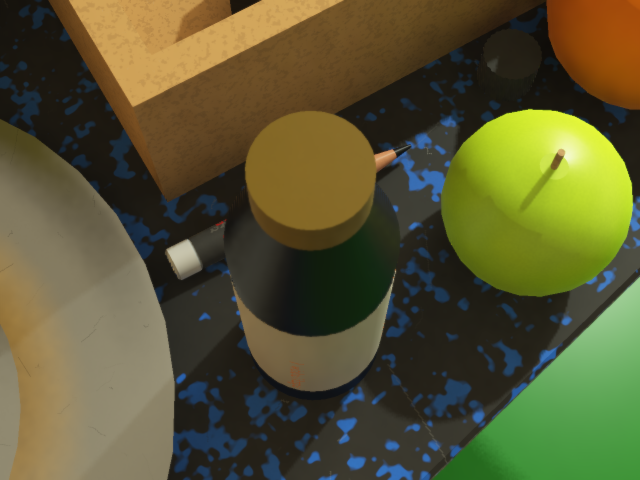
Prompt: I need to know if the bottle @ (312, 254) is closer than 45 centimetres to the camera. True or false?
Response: true

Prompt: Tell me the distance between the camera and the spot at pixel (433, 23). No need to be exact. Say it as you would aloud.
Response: thirty-seven centimetres

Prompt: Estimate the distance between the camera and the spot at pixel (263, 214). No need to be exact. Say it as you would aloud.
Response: twenty-two centimetres

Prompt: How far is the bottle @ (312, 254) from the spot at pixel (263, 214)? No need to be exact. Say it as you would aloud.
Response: two centimetres

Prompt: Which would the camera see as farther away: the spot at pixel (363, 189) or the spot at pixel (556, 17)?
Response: the spot at pixel (556, 17)

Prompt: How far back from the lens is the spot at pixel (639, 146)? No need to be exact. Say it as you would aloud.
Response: thirty-eight centimetres

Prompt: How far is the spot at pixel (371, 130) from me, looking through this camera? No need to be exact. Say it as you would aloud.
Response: thirty-nine centimetres

